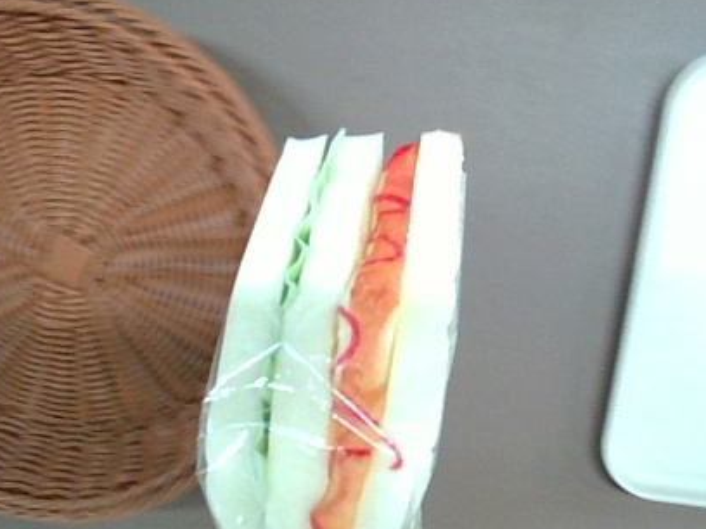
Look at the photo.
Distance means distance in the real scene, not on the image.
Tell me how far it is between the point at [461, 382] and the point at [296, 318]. Between the point at [461, 382] and the point at [296, 318], the distance is 28.4 centimeters.
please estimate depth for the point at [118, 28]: The camera sees the point at [118, 28] at a depth of 35.0 centimeters.
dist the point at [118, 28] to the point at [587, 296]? The vector from the point at [118, 28] to the point at [587, 296] has a length of 29.4 centimeters.
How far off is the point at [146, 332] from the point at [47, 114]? The direct distance between the point at [47, 114] and the point at [146, 332] works out to 13.7 centimeters.
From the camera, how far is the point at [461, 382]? In this image, the depth of the point at [461, 382] is roughly 40.9 centimeters.
